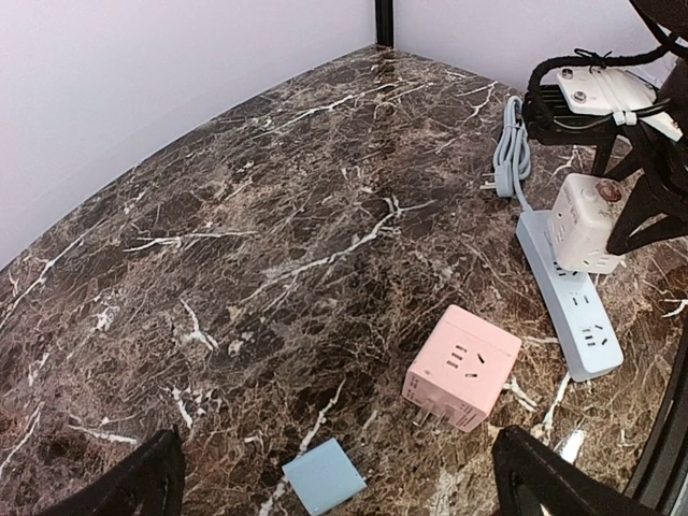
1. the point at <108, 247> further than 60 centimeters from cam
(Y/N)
N
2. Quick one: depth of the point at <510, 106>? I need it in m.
0.44 meters
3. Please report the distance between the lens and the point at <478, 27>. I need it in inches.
23 inches
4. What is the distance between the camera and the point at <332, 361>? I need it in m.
0.29 meters
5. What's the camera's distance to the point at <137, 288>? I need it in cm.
36 centimeters
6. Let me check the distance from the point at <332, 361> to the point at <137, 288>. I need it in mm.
225 millimeters
